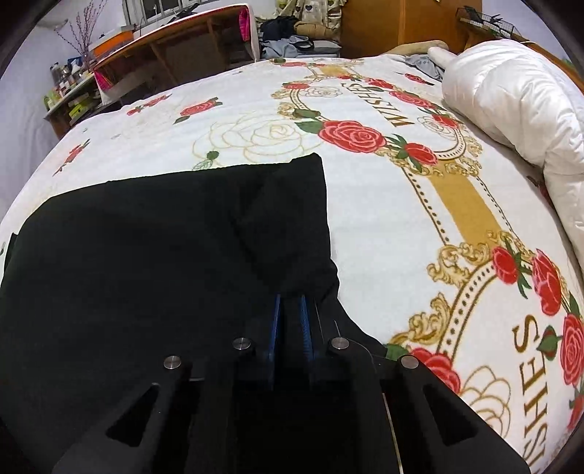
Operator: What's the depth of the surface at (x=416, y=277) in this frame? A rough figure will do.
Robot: 162 millimetres
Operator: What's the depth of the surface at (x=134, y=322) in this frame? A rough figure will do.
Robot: 149 millimetres
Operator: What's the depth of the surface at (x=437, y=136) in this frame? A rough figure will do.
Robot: 289 millimetres
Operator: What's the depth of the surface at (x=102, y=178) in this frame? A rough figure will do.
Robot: 288 millimetres
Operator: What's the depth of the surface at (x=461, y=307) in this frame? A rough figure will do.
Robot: 142 millimetres
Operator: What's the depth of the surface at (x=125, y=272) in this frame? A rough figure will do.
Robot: 158 millimetres
